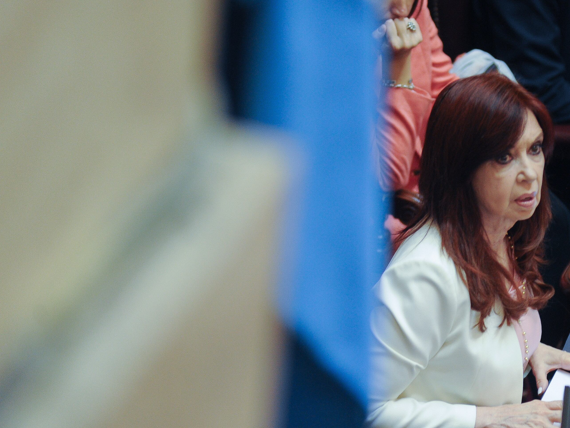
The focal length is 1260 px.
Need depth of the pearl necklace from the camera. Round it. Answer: 1.9 metres
